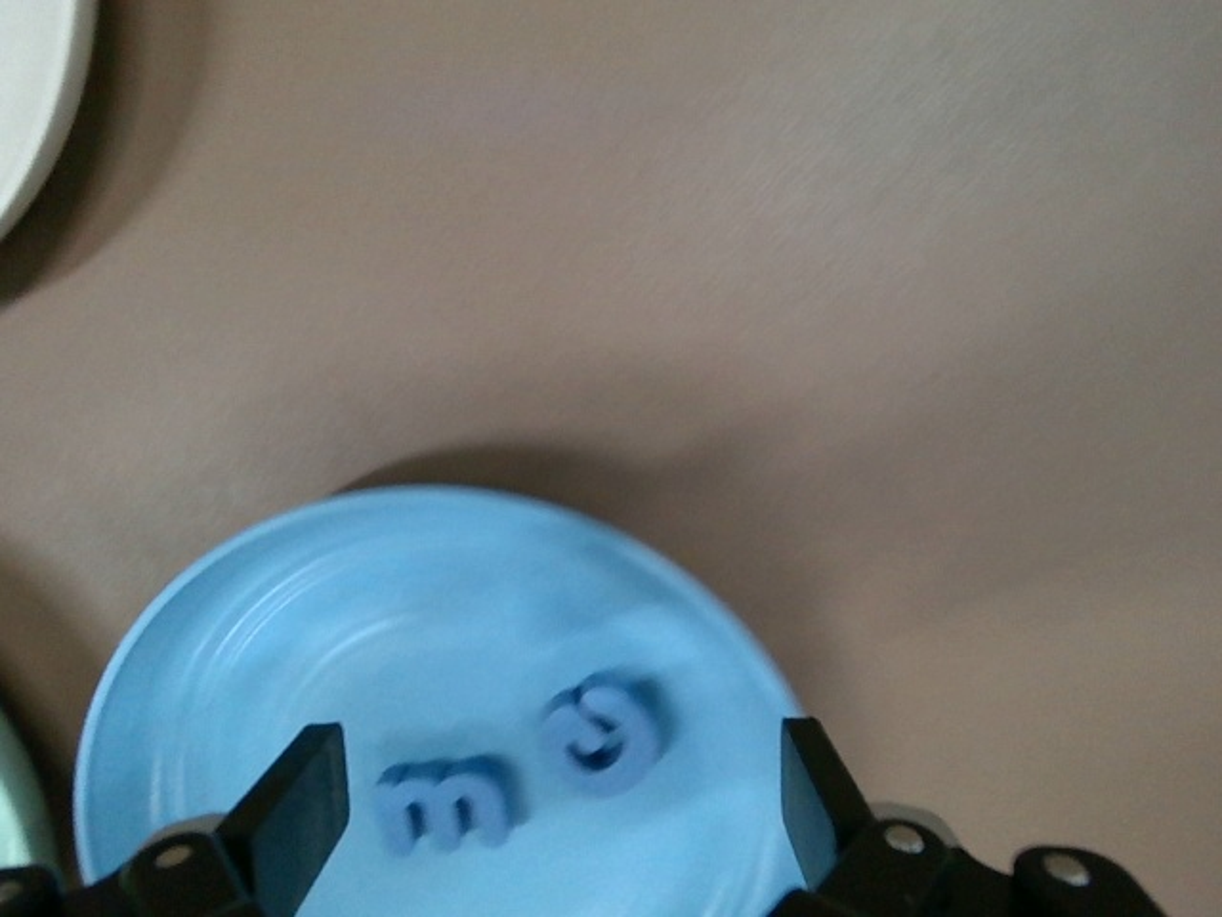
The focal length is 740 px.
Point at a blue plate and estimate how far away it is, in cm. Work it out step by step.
Location: (464, 625)
Opposite edges: (94, 702), (793, 702)
Size in the image = 793 - 94 = 699 px
Physical size ≈ 17.8 cm
Distance = focal length · physical size / size in the image = 740 · 17.8 / 699 = 18.8 cm
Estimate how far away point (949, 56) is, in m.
0.174
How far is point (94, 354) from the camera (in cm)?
19.8
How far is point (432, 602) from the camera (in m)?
0.200
